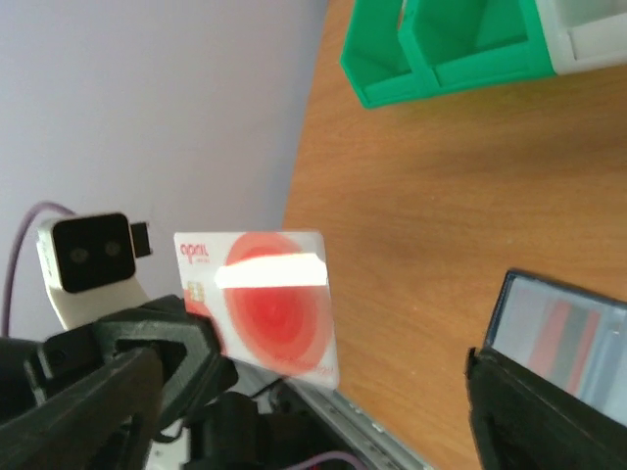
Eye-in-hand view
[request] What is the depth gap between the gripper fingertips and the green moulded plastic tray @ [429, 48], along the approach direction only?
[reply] ~31.6 cm.
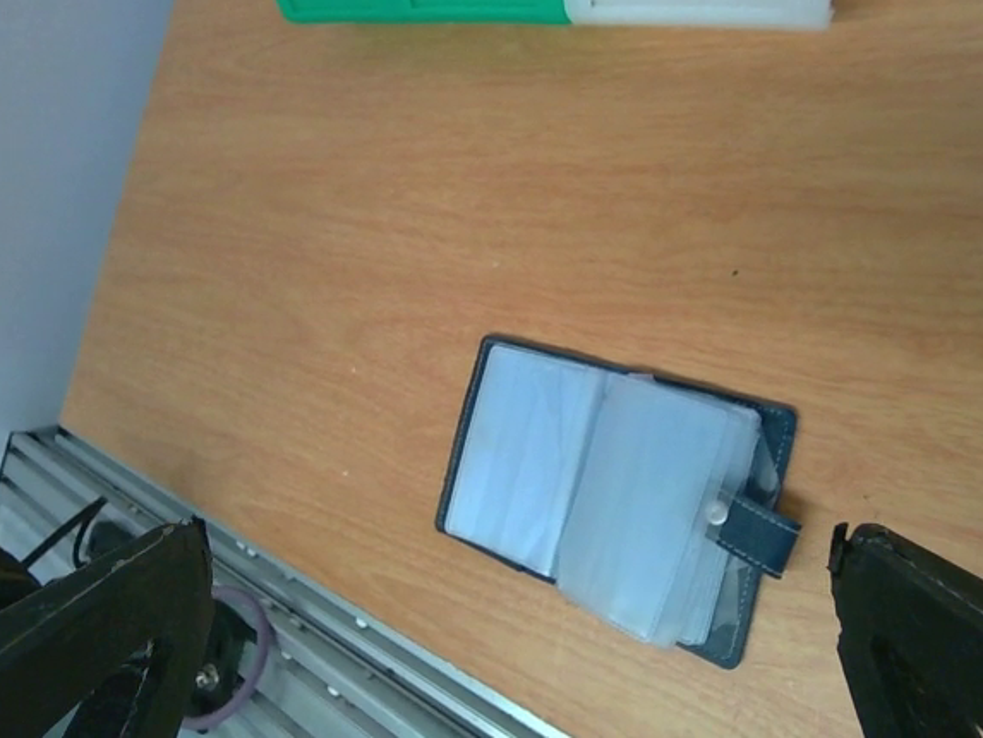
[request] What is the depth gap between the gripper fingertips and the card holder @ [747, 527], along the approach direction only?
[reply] ~12.1 cm.
